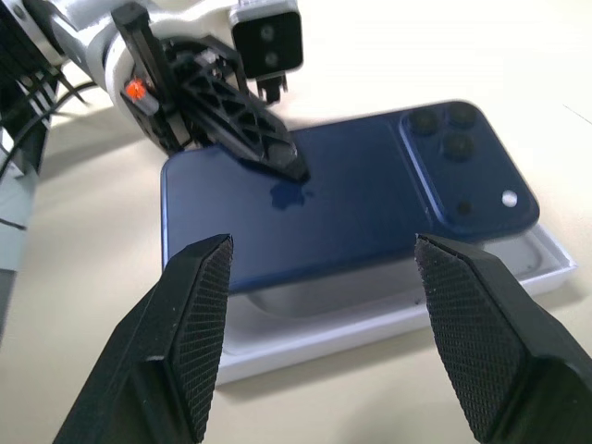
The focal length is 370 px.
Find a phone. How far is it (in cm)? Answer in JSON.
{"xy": [400, 175], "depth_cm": 16.3}
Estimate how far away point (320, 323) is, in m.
0.17
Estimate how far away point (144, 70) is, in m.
0.17
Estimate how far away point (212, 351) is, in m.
0.08
